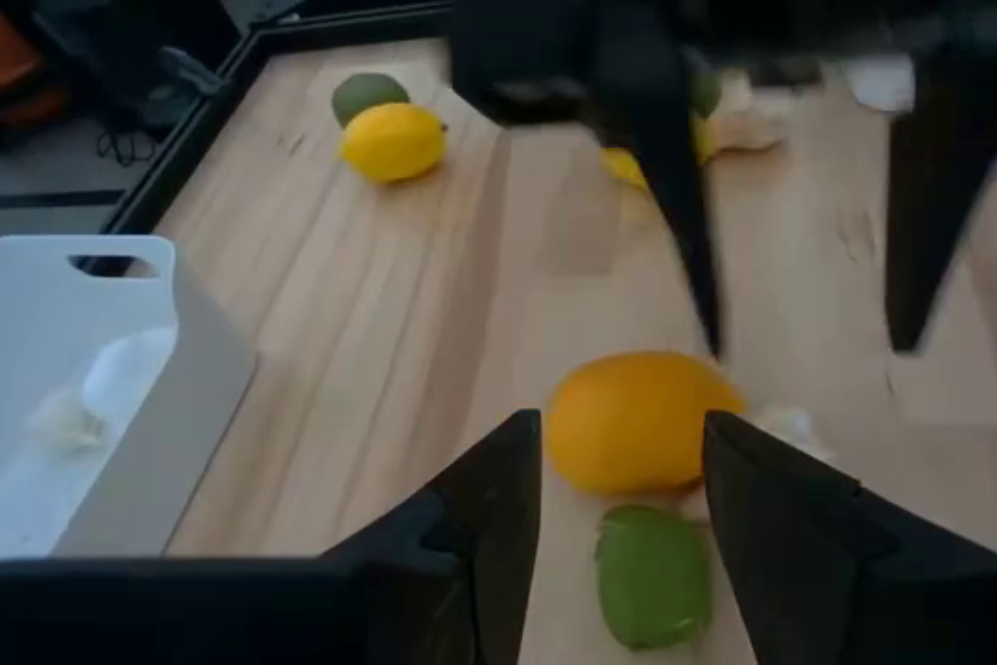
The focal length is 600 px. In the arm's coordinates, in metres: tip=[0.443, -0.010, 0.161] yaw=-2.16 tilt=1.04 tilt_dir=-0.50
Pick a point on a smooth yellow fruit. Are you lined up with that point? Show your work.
Smooth yellow fruit: pixel (634, 399)
Where the gripper would land if lowered vertically: (660, 615)
Offset right in the picture ≈ -0.003 m
Offset up in the picture ≈ 0.073 m
Picture right, in the arm's axes = (cos(yaw), sin(yaw)) = (cos(-2.16), sin(-2.16)) = (-0.556, -0.831)
Picture up, in the arm's axes = (-sin(yaw), cos(yaw)) = (0.831, -0.556)
Move = offset right × picture right + offset up × picture up = -0.003 × (-0.556, -0.831) + 0.073 × (0.831, -0.556) = (0.062, -0.038) m
Goal = tip + move = (0.443, -0.010) + (0.062, -0.038) = (0.505, -0.048) m
Distance to move = √(0.062² + (-0.038)²) = 0.073 m
Lined up (within 0.02 m)? 0.073 ≥ 0.02, so no
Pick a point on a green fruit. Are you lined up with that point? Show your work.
Green fruit: pixel (650, 547)
Where the gripper would land if lowered vertically: (660, 615)
Offset right in the picture ≈ -0.001 m
Offset up in the picture ≈ 0.022 m
Picture right, in the arm's axes = (cos(yaw), sin(yaw)) = (cos(-2.16), sin(-2.16)) = (-0.556, -0.831)
Picture up, in the arm's axes = (-sin(yaw), cos(yaw)) = (0.831, -0.556)
Move = offset right × picture right + offset up × picture up = -0.001 × (-0.556, -0.831) + 0.022 × (0.831, -0.556) = (0.019, -0.011) m
Goal = tip + move = (0.443, -0.010) + (0.019, -0.011) = (0.462, -0.021) m
Distance to move = √(0.019² + (-0.011)²) = 0.022 m
Lined up (within 0.02 m)? 0.022 ≥ 0.02, so no
